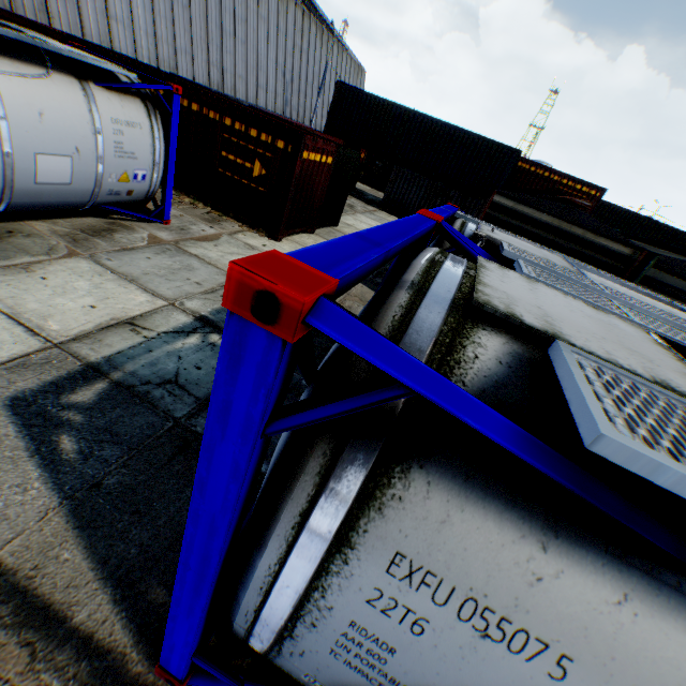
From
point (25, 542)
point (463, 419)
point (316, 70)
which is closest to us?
point (463, 419)

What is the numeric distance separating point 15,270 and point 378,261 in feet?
21.4

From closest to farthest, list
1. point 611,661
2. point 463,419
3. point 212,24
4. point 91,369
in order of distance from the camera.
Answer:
1. point 463,419
2. point 611,661
3. point 91,369
4. point 212,24

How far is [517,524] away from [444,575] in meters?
0.32

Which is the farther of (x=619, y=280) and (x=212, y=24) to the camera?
(x=212, y=24)

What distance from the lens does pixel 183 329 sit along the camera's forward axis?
5.52 metres

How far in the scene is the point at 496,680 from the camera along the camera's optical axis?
1230 millimetres

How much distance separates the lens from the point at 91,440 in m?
3.52

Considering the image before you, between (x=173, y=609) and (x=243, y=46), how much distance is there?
34.3 meters

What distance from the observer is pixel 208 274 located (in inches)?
289

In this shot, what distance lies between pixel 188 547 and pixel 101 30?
25165 millimetres

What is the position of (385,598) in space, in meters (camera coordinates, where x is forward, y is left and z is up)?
(1.30, -0.16, -0.97)

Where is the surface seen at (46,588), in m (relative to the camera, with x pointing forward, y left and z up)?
(2.49, 2.15, -1.79)

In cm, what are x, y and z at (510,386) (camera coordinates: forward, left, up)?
(136, -66, -17)

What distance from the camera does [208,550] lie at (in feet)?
4.83

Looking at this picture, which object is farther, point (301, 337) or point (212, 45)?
point (212, 45)

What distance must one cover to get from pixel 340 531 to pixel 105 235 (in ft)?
27.4

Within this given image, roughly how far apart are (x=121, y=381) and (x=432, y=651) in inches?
171

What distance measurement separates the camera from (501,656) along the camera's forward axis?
1.21 m

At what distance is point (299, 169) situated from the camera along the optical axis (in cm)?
980

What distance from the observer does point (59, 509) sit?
115 inches

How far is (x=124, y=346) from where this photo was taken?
4.76 meters

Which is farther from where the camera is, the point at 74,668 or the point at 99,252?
the point at 99,252
